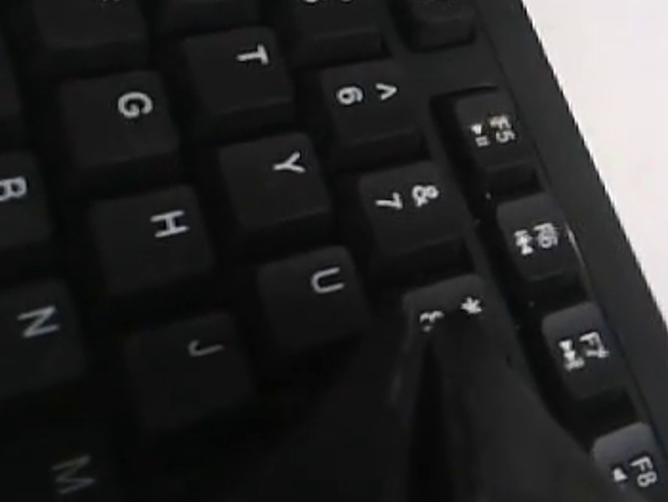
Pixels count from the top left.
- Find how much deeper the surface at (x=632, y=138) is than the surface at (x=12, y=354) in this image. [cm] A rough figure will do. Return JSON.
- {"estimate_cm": 7}
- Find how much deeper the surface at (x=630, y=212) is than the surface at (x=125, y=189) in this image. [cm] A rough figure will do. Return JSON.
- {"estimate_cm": 5}
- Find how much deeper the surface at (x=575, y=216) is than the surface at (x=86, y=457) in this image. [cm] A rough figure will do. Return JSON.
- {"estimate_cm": 3}
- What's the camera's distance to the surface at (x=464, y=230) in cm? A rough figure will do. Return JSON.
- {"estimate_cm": 14}
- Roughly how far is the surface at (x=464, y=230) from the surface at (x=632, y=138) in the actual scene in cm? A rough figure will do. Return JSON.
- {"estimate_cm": 7}
